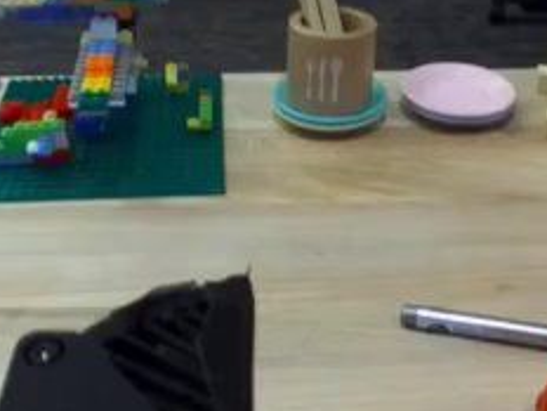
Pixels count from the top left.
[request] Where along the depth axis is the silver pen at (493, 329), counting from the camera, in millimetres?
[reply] 417 millimetres
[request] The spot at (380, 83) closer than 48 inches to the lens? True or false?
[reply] True
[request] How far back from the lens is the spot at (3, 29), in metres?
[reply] 2.896 metres
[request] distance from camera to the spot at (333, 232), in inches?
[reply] 19.5 inches
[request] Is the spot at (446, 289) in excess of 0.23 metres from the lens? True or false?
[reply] True
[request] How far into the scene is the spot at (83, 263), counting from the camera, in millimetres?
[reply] 470 millimetres
